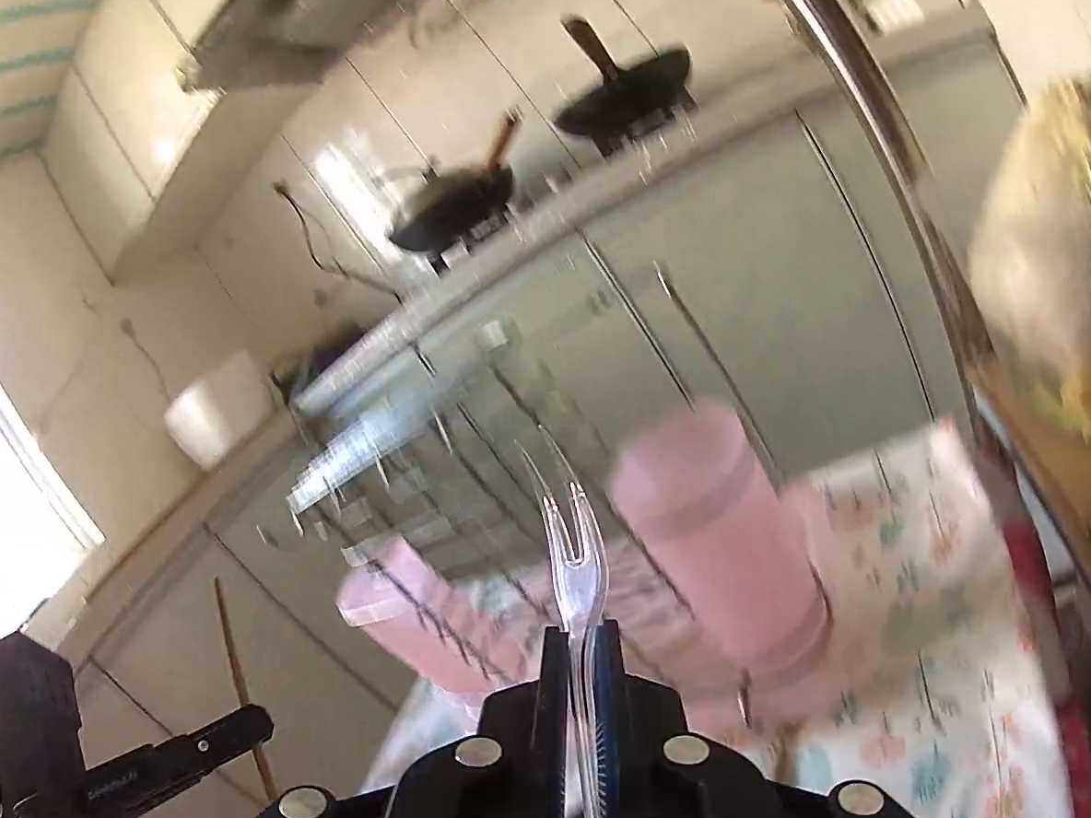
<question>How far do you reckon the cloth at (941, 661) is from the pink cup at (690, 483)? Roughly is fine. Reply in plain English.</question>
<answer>173 mm</answer>
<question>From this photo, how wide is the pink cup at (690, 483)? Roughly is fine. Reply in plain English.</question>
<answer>I'd say 58 mm.</answer>
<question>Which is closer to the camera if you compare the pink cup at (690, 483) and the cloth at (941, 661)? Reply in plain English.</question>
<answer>Pretty sure it's the pink cup.</answer>
